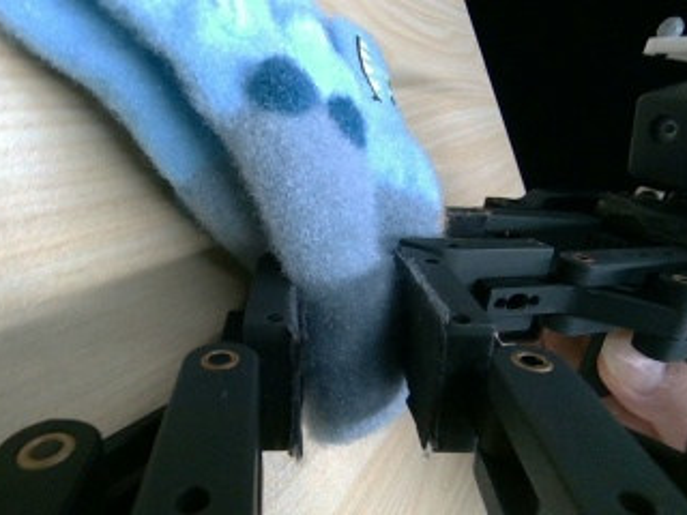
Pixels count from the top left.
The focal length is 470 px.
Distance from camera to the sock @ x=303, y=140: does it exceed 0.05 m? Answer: yes
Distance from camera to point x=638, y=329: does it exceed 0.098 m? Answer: yes
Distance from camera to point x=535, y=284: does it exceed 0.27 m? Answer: no
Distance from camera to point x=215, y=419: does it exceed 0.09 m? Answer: no
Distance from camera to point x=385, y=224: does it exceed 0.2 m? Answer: no
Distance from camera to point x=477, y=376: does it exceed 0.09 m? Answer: no
